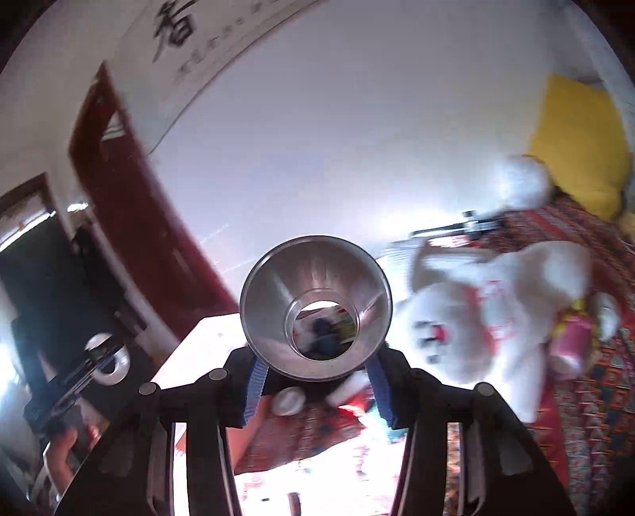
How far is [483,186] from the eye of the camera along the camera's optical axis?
0.587 metres

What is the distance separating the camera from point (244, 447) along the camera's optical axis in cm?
33.3

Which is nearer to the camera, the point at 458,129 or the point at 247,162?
the point at 458,129

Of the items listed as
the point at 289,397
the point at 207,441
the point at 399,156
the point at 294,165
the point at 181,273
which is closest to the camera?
the point at 207,441

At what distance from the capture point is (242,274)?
1058 mm

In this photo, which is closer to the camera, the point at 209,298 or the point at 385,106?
the point at 385,106

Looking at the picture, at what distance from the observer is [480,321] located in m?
0.223

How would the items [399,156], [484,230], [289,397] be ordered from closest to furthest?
[289,397] < [484,230] < [399,156]

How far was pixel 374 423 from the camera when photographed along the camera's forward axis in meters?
0.289

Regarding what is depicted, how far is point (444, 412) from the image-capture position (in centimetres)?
5.3

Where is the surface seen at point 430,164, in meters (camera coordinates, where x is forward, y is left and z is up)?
(0.617, -0.341, 0.286)

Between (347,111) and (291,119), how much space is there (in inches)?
6.78

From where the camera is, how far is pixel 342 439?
0.946ft

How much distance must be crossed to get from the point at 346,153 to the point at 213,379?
2.351 ft

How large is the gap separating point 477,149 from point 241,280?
1.057 meters

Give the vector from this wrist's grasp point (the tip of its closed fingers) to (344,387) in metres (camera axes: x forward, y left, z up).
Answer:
(0.225, -0.048, -0.165)

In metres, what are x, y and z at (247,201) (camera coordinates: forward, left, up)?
(0.853, 0.242, 0.225)

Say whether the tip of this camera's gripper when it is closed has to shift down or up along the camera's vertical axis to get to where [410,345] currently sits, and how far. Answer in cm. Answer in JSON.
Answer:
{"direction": "down", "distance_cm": 6.2}

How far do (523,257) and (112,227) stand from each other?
81.43 inches

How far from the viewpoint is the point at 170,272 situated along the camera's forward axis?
1.677 meters

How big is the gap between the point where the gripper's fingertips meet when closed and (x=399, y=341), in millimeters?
193

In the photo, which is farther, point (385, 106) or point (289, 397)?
point (385, 106)

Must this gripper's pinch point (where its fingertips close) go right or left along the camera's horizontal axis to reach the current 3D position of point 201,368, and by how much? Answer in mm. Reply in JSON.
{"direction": "left", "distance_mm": 324}

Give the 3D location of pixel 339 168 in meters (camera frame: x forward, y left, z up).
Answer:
(0.704, -0.080, 0.287)

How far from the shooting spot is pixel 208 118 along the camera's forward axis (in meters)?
0.714

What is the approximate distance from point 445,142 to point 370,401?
2.212ft

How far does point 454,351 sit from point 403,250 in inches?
7.63
